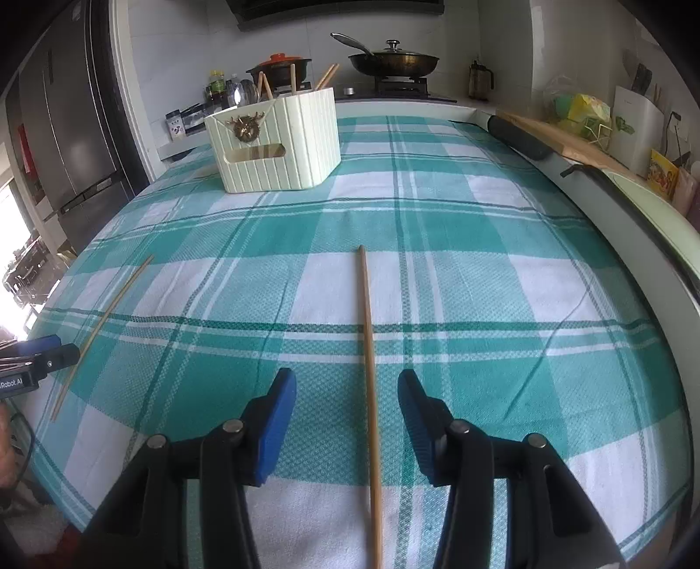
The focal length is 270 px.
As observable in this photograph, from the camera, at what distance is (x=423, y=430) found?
0.077 meters

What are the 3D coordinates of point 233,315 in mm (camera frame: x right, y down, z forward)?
(-84, 9, 190)

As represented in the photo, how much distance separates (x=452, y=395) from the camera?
13.6cm

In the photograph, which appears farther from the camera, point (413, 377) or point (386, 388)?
point (386, 388)

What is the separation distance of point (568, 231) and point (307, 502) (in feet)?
1.180

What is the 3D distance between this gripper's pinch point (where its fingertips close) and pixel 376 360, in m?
0.033

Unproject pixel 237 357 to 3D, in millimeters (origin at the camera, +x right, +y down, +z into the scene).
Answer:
(-72, 36, 165)

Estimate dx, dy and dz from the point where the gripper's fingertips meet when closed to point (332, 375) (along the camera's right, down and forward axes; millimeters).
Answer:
(-9, 6, 23)

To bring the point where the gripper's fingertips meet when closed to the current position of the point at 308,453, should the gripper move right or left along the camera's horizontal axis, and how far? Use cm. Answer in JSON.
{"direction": "left", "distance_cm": 2.0}

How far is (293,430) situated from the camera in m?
0.131

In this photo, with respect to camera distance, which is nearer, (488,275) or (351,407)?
(351,407)

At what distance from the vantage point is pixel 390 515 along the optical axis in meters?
0.096

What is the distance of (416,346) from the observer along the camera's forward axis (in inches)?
6.30

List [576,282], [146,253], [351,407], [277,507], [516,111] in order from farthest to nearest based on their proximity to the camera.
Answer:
[516,111], [146,253], [576,282], [351,407], [277,507]

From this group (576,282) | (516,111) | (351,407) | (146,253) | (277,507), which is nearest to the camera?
(277,507)

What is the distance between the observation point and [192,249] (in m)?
0.260

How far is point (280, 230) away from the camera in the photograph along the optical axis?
0.261 m

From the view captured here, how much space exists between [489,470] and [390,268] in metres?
0.170

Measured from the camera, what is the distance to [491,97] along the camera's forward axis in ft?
2.481

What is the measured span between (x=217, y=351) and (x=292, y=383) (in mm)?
89

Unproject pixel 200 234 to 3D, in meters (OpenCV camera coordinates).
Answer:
(-0.174, -0.082, 0.280)

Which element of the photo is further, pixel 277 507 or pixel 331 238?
pixel 331 238

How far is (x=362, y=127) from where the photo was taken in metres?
0.544

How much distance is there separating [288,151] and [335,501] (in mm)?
335

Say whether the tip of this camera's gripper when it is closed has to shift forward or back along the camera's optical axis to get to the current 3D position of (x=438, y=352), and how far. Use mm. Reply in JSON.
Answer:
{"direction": "forward", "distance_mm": 26}

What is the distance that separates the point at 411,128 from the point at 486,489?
2.168 feet

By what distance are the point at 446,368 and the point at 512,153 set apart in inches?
20.32
